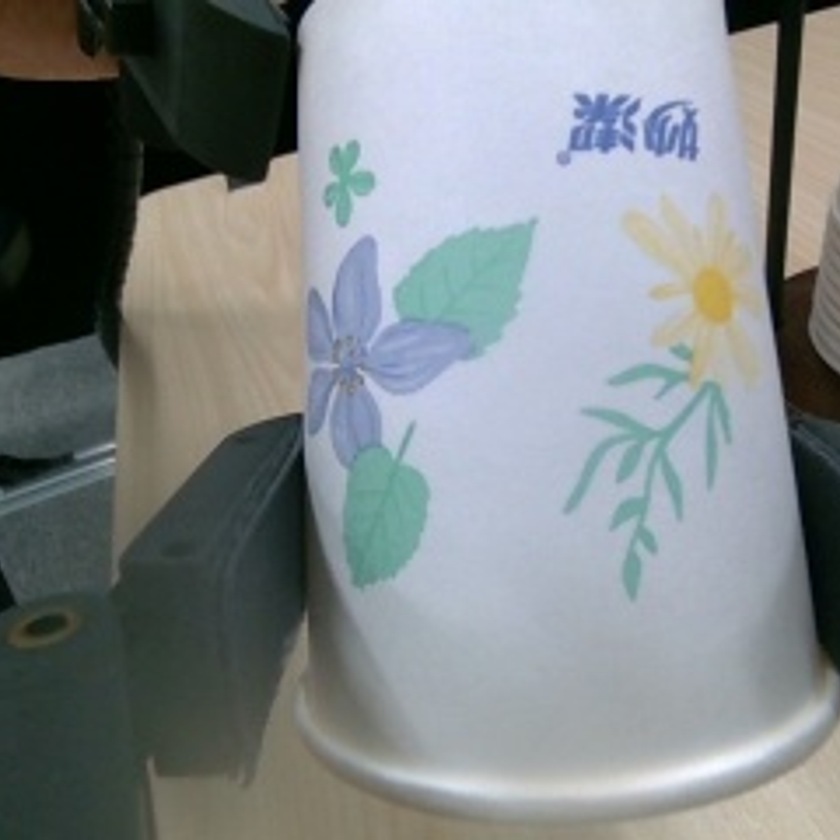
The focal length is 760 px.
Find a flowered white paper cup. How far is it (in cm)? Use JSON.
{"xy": [537, 404], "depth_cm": 6.1}
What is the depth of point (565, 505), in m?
0.060
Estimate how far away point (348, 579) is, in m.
0.067
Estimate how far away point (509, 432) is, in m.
0.061
